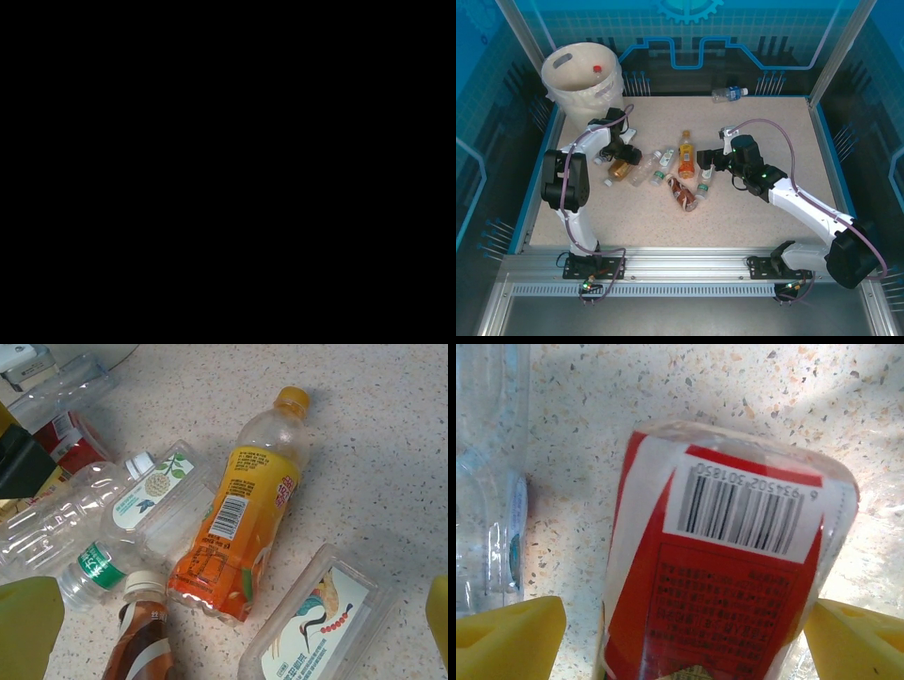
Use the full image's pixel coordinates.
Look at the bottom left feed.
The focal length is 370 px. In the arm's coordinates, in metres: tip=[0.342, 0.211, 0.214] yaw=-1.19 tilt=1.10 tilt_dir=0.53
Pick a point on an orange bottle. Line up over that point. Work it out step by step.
Orange bottle: at (241, 510)
Where the gripper would land: (311, 662)
Gap right in the image ≈ -0.040 m
Gap up in the image ≈ 0.099 m
Image right, in the arm's axes = (cos(yaw), sin(yaw)) = (cos(-1.19), sin(-1.19)) = (0.372, -0.928)
Image up, in the arm's axes = (-sin(yaw), cos(yaw)) = (0.928, 0.372)
Move = gap right × image right + gap up × image up = -0.040 × (0.372, -0.928) + 0.099 × (0.928, 0.372) = (0.077, 0.074) m
New position = tip + move = (0.342, 0.211) + (0.077, 0.074) = (0.419, 0.285) m
Distance to move = √(0.077² + 0.074²) = 0.107 m
Lined up before moving (within 0.02 m)? 0.107 ≥ 0.02, so no
